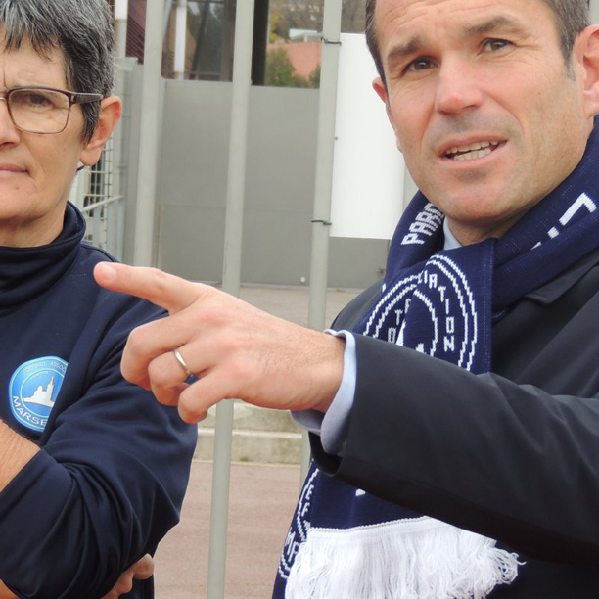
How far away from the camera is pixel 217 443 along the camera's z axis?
2.66 meters

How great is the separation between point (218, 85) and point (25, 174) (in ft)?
47.7

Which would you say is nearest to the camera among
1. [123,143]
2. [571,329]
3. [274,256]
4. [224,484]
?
[571,329]

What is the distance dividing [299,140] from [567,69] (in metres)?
14.8

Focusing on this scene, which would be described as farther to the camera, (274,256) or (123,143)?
(274,256)

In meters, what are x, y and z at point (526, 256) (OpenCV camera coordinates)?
(0.33, -0.06, 1.70)

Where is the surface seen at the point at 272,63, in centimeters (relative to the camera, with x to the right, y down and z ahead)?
(-84, -734, 3645)

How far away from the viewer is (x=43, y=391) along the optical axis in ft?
6.86

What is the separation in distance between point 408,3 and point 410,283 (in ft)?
1.49

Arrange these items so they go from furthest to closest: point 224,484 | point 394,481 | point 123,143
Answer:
point 123,143
point 224,484
point 394,481

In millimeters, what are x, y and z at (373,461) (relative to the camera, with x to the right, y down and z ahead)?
(79, 172, 1259)

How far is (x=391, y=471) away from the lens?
1259 mm

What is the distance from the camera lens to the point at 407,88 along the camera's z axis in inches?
75.7

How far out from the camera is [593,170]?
5.78ft

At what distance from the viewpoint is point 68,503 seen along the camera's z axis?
186cm

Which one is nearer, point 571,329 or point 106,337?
point 571,329

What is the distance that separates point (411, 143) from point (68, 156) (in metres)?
0.71

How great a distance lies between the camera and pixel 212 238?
1648cm

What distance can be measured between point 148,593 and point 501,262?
0.98 m

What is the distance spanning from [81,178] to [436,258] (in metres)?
1.32

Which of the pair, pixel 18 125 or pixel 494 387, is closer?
pixel 494 387

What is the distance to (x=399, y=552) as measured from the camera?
5.28 feet

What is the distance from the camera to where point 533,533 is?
1260 mm
